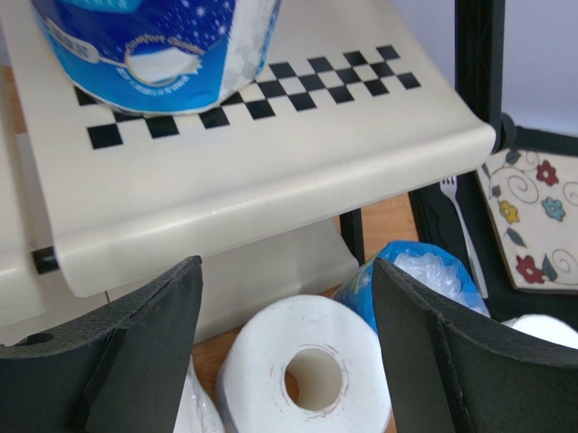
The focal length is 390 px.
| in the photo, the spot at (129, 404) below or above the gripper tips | Below |
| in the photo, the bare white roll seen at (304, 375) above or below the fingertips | Below |
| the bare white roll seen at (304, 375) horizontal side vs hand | Right |
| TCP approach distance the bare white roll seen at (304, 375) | 1.2cm |
